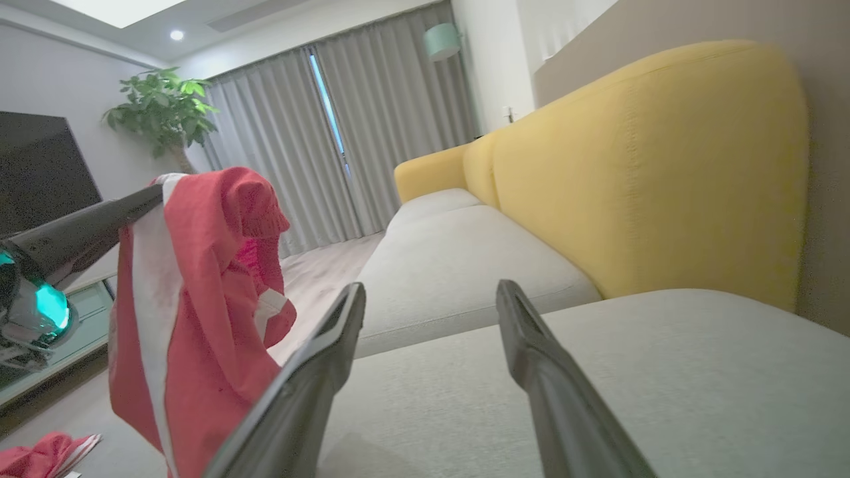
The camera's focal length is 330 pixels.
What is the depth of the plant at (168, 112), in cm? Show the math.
Actual size ≈ 77.7 cm
Edge pixels: (120, 89), (207, 132)
Size in pixels = √((207 - 120)² + (132 - 89)²) = 97 px
Distance = focal length × actual size / size in pixels = 330 × 77.7 / 97 = 264.3 cm
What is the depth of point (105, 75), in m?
2.506
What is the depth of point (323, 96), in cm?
335.5
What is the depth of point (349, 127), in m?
3.434
